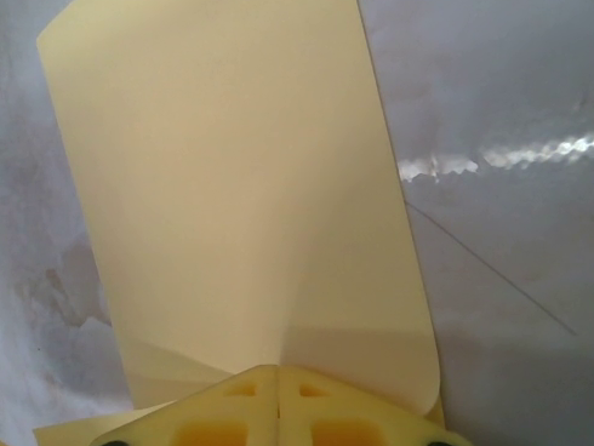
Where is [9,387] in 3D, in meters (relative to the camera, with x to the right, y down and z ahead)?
(-0.131, 0.075, 0.212)

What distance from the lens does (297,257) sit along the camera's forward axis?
8.7 centimetres

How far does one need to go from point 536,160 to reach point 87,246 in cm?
12.1

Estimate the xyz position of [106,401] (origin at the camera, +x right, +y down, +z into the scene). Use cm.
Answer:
(-6.1, 5.7, 15.0)

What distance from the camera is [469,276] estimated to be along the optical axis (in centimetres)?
6.8

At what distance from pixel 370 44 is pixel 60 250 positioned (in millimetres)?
124

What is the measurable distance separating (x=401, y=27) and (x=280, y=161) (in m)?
0.030

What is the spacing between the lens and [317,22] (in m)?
0.076

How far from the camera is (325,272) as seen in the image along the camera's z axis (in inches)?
3.30

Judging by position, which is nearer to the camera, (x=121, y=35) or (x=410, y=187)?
(x=410, y=187)

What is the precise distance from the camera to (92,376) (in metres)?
0.153

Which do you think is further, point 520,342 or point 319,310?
point 319,310

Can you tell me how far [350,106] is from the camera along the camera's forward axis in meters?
0.075

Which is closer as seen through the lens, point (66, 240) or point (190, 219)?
point (190, 219)

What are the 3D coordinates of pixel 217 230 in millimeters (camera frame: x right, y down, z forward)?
(-17, 2, 100)

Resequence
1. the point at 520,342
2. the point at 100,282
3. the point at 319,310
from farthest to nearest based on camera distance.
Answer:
1. the point at 100,282
2. the point at 319,310
3. the point at 520,342

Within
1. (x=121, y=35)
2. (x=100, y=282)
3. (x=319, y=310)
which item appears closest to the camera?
(x=319, y=310)

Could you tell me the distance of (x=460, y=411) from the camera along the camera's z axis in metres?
0.073

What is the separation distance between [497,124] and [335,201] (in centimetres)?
2.8

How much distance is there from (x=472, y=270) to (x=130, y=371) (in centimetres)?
10.4

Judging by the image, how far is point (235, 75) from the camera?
8.8 centimetres

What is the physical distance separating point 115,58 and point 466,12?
0.082m

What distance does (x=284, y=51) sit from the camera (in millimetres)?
80
